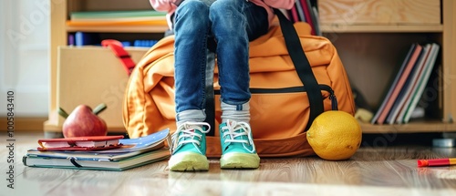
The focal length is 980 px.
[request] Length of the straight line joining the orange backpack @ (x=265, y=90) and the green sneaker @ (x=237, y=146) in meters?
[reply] 0.20
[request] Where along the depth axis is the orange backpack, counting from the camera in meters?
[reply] 2.10
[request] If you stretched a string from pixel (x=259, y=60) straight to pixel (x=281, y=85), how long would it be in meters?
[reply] 0.08
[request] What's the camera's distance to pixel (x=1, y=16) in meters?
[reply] 2.91
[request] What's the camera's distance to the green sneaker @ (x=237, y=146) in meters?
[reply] 1.95
